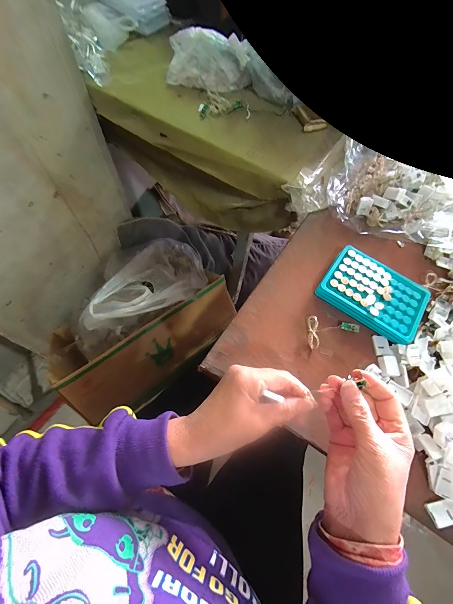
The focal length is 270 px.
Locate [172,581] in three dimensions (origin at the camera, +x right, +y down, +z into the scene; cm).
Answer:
(-4.1, 20.9, 19.9)

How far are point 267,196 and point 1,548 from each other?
1.644 feet

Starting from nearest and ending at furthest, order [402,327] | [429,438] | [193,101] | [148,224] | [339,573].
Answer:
[339,573] < [429,438] < [402,327] < [193,101] < [148,224]

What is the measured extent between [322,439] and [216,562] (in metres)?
0.154

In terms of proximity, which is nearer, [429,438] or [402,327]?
[429,438]

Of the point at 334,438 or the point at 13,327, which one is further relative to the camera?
the point at 13,327

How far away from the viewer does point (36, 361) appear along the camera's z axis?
1.016 metres

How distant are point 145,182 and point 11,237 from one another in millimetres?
643

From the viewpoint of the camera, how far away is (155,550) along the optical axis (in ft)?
0.728

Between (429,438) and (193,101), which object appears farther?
(193,101)

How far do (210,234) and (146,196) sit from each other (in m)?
0.516

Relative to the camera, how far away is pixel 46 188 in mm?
543

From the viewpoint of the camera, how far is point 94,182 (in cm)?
64.6

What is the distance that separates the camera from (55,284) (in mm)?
686

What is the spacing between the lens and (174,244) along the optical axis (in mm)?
769

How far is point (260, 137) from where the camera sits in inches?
18.76

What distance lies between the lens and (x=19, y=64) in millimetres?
418

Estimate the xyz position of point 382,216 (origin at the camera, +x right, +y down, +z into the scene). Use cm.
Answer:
(25.7, -14.1, 43.8)

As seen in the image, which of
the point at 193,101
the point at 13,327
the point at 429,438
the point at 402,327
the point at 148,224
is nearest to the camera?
the point at 429,438

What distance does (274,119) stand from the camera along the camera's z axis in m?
0.505

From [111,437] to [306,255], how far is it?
0.350 m

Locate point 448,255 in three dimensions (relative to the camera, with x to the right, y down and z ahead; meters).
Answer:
(0.355, -0.074, 0.426)

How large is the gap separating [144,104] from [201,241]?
0.400 m
